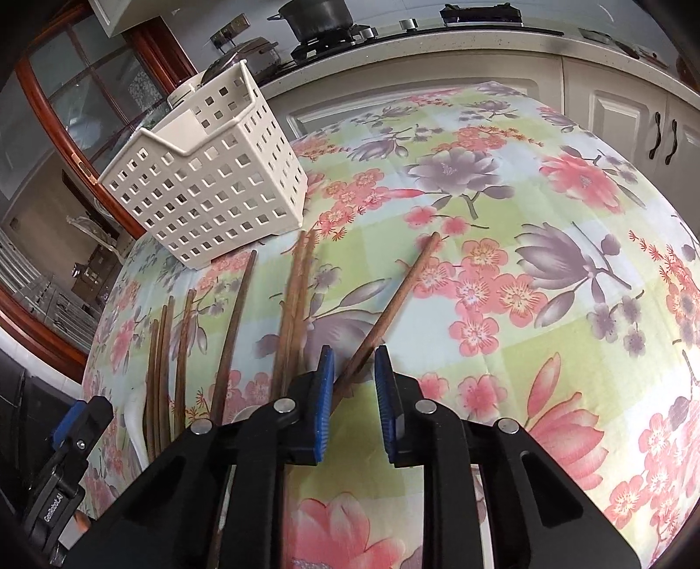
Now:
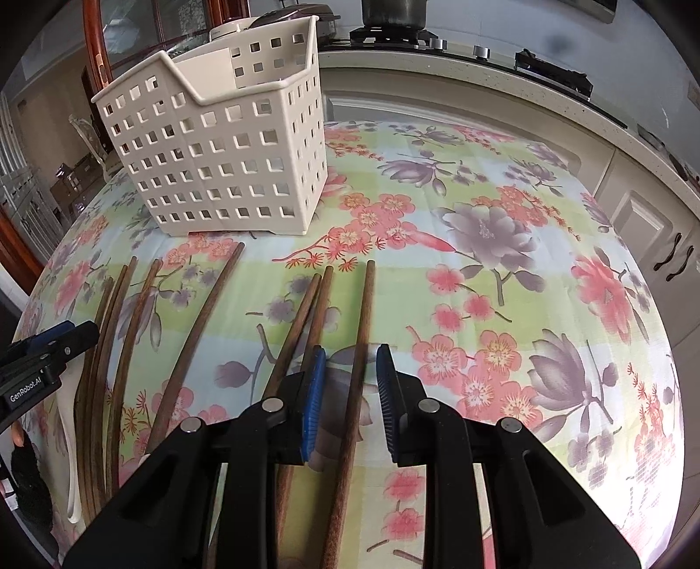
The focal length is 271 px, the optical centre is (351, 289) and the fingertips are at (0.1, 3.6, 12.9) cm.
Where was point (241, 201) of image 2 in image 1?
[242, 217]
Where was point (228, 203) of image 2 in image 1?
[232, 223]
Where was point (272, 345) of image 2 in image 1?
[294, 311]
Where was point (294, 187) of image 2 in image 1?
[276, 191]
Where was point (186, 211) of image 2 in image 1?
[202, 242]
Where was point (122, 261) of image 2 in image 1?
[161, 304]
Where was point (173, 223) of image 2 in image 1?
[195, 257]
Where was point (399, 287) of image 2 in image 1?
[383, 235]
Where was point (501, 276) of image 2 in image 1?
[470, 197]
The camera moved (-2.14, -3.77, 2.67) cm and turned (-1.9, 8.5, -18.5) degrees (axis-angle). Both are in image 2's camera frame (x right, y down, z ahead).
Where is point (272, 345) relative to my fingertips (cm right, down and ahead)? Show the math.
Same point in image 1: (294, 311)
Lens distortion: small
Without the rotation = (294, 311) rotated by (1.9, -8.5, 18.5) degrees = (248, 276)
Disparity in y = 276 − 345 = -69 px
Pixels from centre = 276 − 289 = -13 px
Depth = (focal length × move down − pixels from centre × move ahead) ÷ disparity = (271 × (-3.77) − (-13) × 2.67) ÷ (-69) = (-1021.67 − (-34.71)) ÷ (-69) = -986.96 ÷ (-69) = 14.3 cm
Right of the camera ≈ -4.4 cm
Down from the camera ≈ 3.1 cm
From the fingertips = (right, down, depth) − fingertips = (-4.4, 3.1, 14.3) − (0.1, 3.6, 12.9) = (-4.5, -0.5, 1.4) cm
Is that point where the fingertips would close? maybe
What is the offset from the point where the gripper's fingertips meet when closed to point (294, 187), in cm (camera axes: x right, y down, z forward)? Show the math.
Same point in image 1: (276, 191)
Lens distortion: too large to triangulate
Depth by eye ≈ 15.2 cm
Right of the camera ≈ -3.5 cm
Down from the camera ≈ -6.1 cm
From the fingertips = (right, down, depth) − fingertips = (-3.5, -6.1, 15.2) − (0.1, 3.6, 12.9) = (-3.6, -9.7, 2.3) cm
Is that point where the fingertips would close? no
